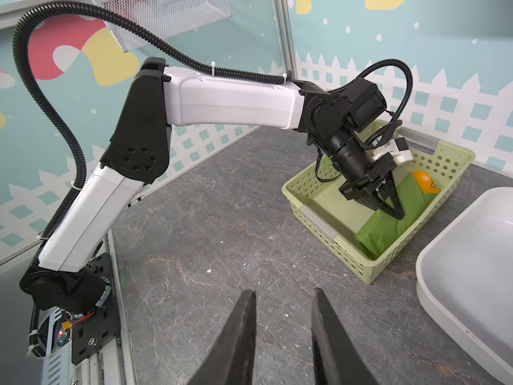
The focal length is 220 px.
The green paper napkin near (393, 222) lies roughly 35.7 cm from the fingertips.
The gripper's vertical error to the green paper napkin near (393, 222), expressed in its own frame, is 15.2 cm down.
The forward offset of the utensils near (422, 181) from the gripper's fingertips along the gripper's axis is 33.0 cm.
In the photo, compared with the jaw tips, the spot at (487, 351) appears lower.
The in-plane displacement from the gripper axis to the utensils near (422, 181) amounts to 28.4 cm right and 11.5 cm down.
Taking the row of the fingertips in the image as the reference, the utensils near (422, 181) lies above it.
